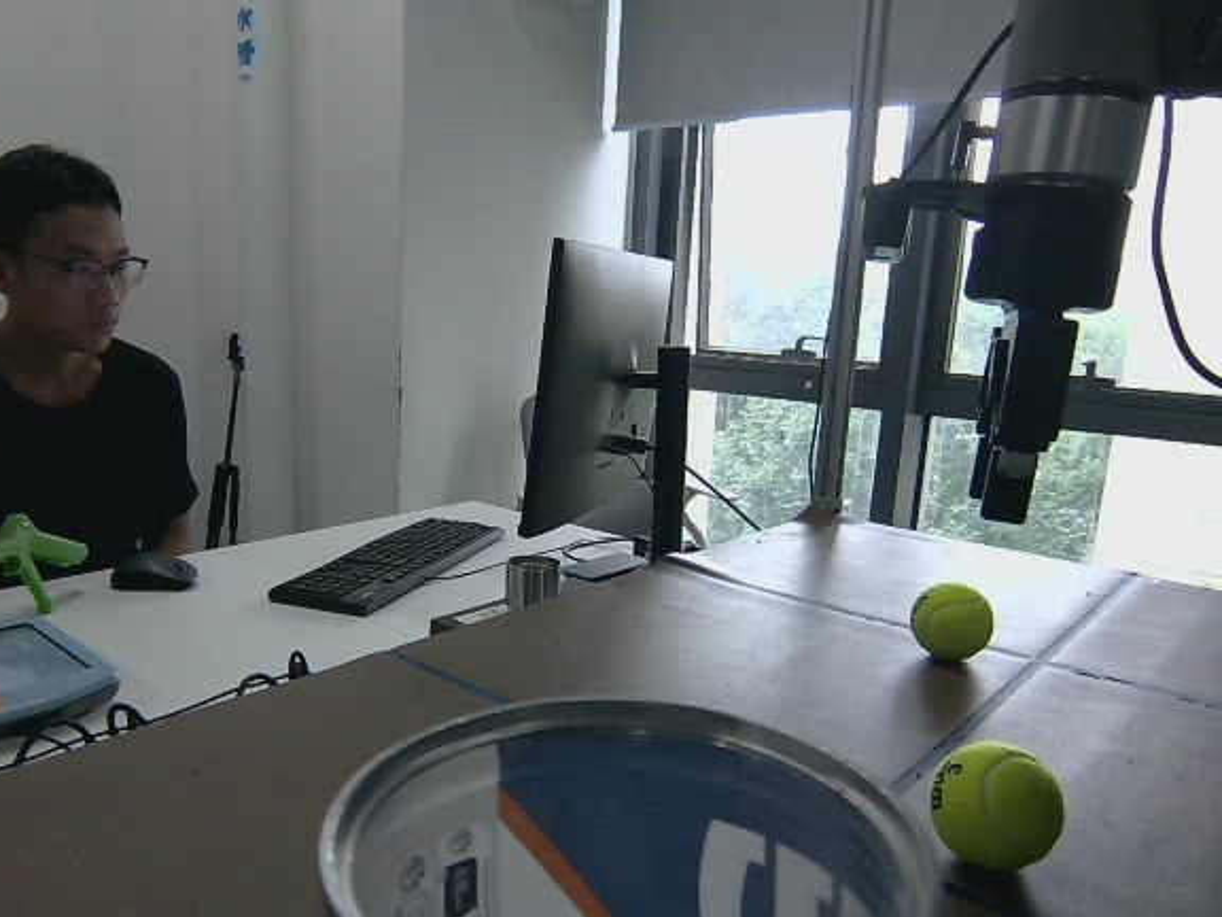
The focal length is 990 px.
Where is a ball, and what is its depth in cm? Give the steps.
Position in the image: (998, 811)
Endpoints: (998, 741), (998, 869)
Size in the image = 869 - 741 = 128 px
True size ≈ 6.6 cm
Distance = focal length · true size / size in the image = 990 · 6.6 / 128 = 51.0 cm
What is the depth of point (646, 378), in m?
1.29
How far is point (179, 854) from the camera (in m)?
0.52
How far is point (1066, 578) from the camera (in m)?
1.13
